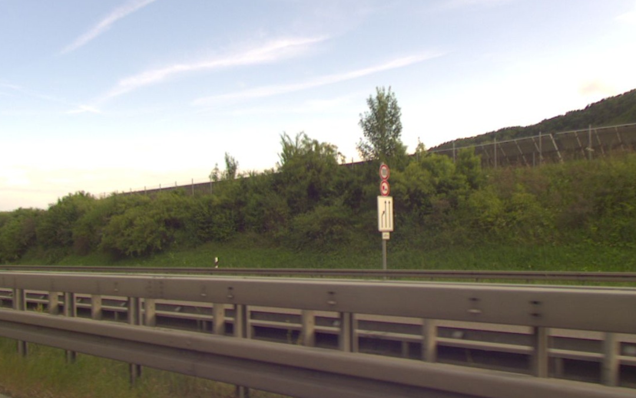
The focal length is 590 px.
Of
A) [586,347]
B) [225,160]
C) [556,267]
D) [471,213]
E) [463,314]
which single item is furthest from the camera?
[225,160]

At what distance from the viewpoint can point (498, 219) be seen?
1077 inches

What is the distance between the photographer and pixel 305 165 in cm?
4104

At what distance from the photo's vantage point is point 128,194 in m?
58.2

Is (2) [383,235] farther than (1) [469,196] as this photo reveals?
No

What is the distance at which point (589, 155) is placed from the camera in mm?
32589

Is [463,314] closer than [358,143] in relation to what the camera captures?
Yes

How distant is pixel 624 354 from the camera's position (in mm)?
3749

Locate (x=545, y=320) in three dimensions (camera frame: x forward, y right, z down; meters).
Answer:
(2.87, 1.12, 0.58)

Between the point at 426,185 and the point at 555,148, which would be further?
the point at 555,148

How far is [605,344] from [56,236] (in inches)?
2195

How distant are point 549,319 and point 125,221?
4554 centimetres

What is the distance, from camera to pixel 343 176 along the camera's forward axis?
36.8 m

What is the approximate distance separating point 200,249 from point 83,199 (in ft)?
86.4

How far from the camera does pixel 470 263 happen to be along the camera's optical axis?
27114mm

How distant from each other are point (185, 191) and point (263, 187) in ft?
37.2

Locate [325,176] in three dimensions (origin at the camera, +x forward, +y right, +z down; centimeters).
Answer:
(3984, 52, -147)

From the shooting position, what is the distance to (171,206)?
4492 cm

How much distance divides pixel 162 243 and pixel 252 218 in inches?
331

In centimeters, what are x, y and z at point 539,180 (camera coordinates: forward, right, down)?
(2899, 1085, -87)

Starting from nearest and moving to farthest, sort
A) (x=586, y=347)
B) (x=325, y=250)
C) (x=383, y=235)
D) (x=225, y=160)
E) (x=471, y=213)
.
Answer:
(x=586, y=347)
(x=383, y=235)
(x=471, y=213)
(x=325, y=250)
(x=225, y=160)

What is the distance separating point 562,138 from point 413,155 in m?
8.14

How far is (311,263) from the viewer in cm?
3365
